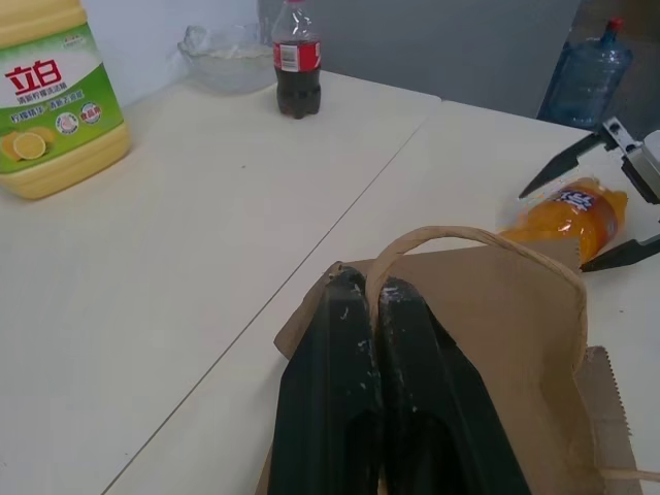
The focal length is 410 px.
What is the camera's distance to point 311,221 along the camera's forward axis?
1.329ft

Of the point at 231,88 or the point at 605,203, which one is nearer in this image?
the point at 605,203

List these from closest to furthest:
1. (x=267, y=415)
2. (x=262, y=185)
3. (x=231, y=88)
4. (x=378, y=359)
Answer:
(x=378, y=359) < (x=267, y=415) < (x=262, y=185) < (x=231, y=88)

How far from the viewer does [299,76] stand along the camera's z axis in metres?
0.51

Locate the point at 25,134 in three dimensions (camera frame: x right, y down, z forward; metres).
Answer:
(-0.293, -0.111, 0.389)

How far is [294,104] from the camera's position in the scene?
21.35 inches

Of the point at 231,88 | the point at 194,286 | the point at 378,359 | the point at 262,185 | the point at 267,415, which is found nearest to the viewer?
the point at 378,359

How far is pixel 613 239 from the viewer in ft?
1.11

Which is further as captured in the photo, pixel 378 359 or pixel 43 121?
pixel 43 121

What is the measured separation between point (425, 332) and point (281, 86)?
0.52 metres

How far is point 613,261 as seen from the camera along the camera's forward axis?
31.8 cm

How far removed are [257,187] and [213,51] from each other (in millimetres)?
339

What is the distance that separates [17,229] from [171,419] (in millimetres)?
281

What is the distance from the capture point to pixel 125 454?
0.25 meters

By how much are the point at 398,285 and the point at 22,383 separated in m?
0.31

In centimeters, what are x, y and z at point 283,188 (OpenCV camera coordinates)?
(-5.1, -6.6, 44.5)

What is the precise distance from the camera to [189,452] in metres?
0.25

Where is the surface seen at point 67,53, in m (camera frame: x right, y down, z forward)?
(-0.253, -0.190, 0.390)

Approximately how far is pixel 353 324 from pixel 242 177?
416mm

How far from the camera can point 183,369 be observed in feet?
0.95

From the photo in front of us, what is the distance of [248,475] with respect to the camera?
239mm

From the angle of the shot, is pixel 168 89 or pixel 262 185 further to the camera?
pixel 168 89
